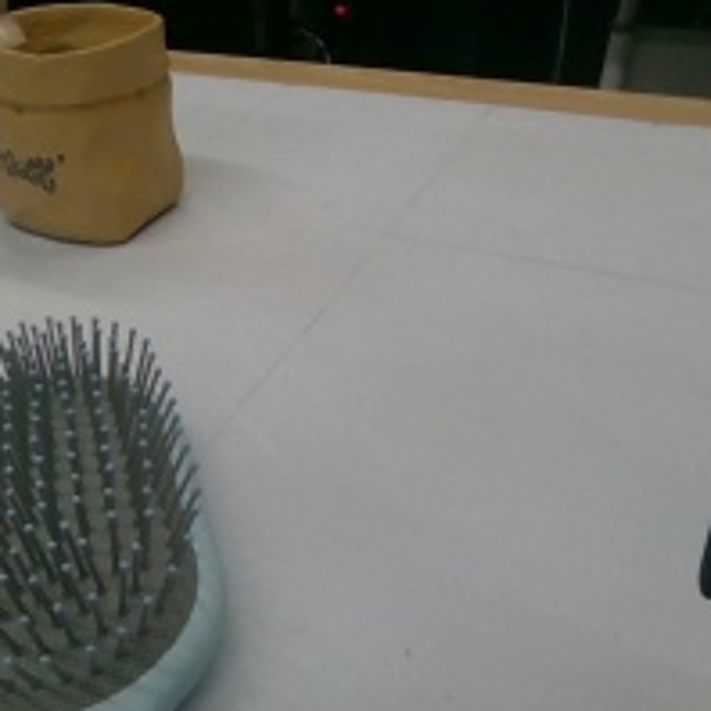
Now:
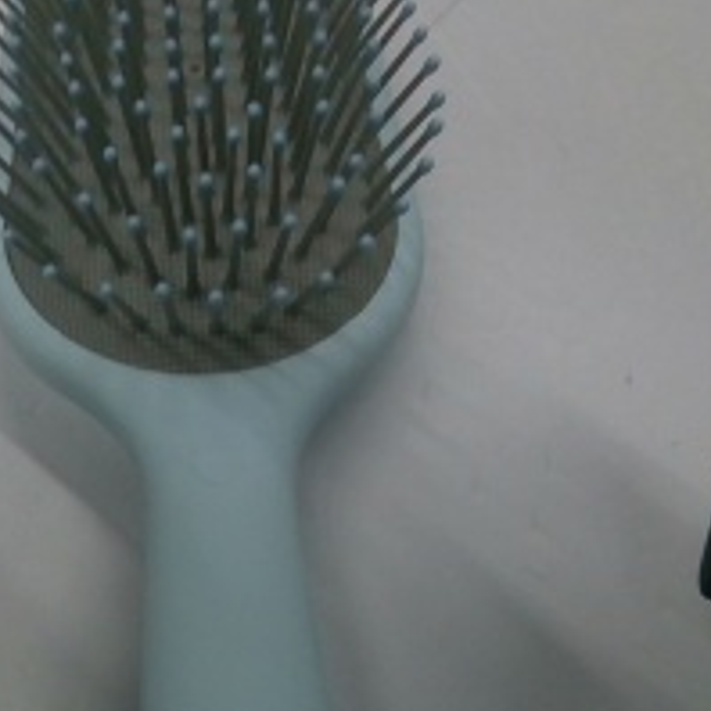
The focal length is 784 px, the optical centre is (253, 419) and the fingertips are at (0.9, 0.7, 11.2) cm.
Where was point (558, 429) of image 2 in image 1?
[356, 704]
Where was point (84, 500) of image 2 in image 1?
out of view
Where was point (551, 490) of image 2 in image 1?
out of view
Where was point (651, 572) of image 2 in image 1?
out of view
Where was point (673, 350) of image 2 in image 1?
[439, 620]
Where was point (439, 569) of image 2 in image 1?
out of view
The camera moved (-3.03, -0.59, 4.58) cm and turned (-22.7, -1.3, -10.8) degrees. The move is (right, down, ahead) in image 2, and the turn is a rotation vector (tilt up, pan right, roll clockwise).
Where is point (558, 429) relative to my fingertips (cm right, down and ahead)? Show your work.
In image 1: (356, 704)
Lens distortion: small
With the camera's turn undone = (356, 704) rotated by (22.7, 1.3, 10.8) degrees = (344, 399)
Shift in x = 344 - 558 = -214 px
Pixels from centre = 344 - 253 = 91 px
Depth = (focal length × move right - pixels from centre × move ahead) / shift = (784 × (-3.03) - 91 × 4.58) / (-214) = (-2375.52 - 416.78) / (-214) = -2792.3 / (-214) = 13.0 cm
Right of the camera = (x - centre x) × depth / focal length = (558 - 253) × 13.0 / 784 = 5.1 cm
Down from the camera = (y - centre y) × depth / focal length = (429 - 419) × 13.0 / 784 = 0.2 cm
Offset = (right, down, depth) - fingertips = (5.1, 0.2, 13.0) - (0.9, 0.7, 11.2) = (4.2, -0.5, 1.8) cm
Between the fingers? no
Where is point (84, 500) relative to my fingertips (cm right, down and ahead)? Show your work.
In image 1: out of view, so can't triangulate
Estimated depth ≈ 12.2 cm
Right of the camera = (x - centre x) × depth / focal length = (84 - 253) × 12.2 / 784 = -2.6 cm
Down from the camera = (y - centre y) × depth / focal length = (500 - 419) × 12.2 / 784 = 1.3 cm
Offset = (right, down, depth) - fingertips = (-2.6, 1.3, 12.2) - (0.9, 0.7, 11.2) = (-3.5, 0.6, 1.0) cm
Between the fingers? maybe
